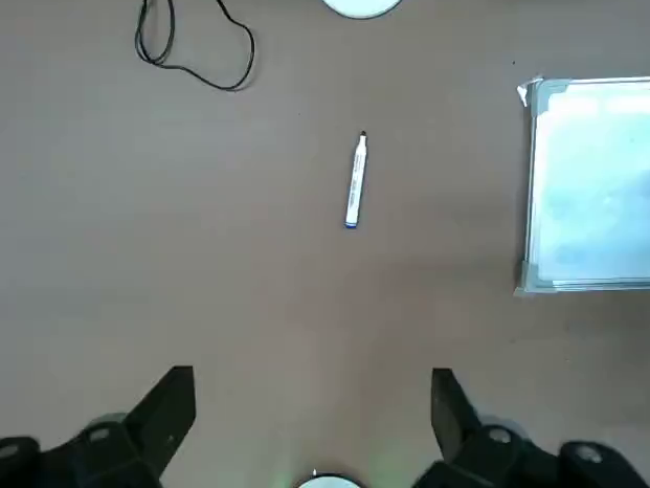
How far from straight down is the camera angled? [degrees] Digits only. 11
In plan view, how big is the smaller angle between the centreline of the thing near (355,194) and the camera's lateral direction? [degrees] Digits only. 83
